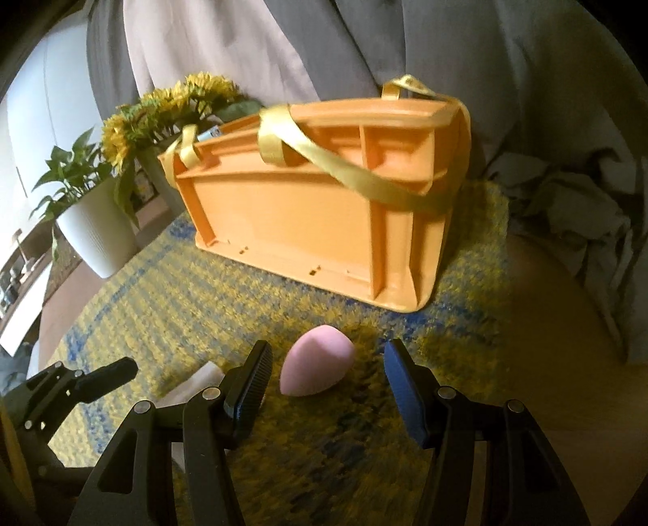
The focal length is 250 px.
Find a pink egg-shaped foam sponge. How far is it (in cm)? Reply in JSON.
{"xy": [317, 368], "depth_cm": 14.1}
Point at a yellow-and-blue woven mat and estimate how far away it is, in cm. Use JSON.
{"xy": [202, 291], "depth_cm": 24.3}
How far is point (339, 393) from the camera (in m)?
0.151
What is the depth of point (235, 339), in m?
0.194
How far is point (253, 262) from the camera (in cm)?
24.6
